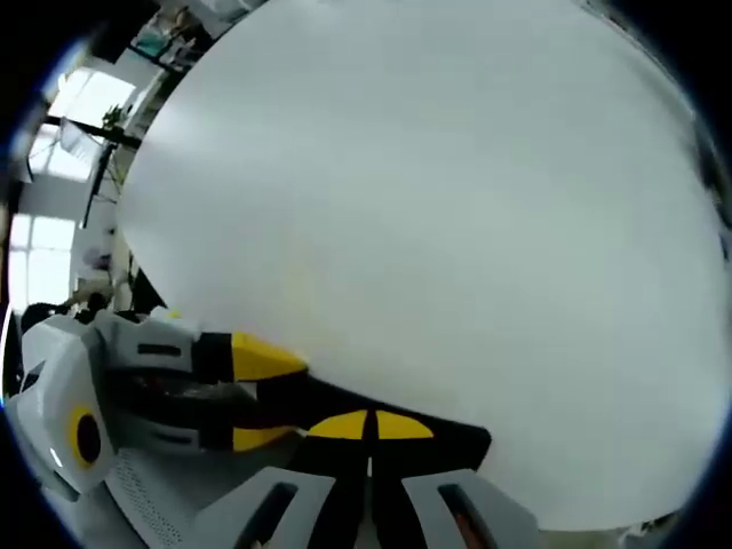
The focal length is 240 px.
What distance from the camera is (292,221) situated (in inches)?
6.22

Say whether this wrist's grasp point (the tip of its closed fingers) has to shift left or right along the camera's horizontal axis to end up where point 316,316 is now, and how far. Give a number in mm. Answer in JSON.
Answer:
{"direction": "left", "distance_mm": 44}

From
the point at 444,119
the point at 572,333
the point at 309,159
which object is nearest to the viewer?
the point at 572,333

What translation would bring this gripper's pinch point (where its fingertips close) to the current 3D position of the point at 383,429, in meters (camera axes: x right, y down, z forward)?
(-0.005, -0.002, -0.042)

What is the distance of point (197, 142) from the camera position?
212 mm

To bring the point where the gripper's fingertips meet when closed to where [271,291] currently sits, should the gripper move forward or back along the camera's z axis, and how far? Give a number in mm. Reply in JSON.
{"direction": "forward", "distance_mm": 33}

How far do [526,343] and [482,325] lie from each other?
0.030 meters

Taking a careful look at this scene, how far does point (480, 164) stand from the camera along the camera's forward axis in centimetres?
12.2

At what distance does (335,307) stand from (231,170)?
6.72 inches

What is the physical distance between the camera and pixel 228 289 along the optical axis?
17.4 cm

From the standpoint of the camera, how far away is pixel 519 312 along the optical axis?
0.117 m

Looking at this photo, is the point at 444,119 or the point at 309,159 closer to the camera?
the point at 444,119

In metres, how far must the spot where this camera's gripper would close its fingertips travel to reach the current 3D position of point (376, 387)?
0.012

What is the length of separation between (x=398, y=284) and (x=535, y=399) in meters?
0.112

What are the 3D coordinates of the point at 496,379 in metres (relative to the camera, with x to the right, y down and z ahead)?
(0.074, 0.048, 0.119)

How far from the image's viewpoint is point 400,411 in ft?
0.423

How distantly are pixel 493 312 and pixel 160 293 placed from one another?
33.5cm

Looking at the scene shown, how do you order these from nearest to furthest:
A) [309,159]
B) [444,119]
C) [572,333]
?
[572,333]
[444,119]
[309,159]

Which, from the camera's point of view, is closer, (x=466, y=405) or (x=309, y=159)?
(x=466, y=405)

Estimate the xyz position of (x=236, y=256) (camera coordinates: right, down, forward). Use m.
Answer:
(-0.106, -0.030, 0.173)

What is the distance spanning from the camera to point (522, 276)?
116 millimetres

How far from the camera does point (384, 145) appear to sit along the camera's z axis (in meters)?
0.140

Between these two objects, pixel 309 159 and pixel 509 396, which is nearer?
pixel 509 396

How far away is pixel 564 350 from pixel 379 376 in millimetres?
116

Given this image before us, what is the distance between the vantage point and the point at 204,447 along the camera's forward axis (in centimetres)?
10.5

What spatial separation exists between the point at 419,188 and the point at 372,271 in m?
0.059

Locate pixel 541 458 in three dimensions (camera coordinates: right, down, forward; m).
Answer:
(0.119, 0.112, 0.105)
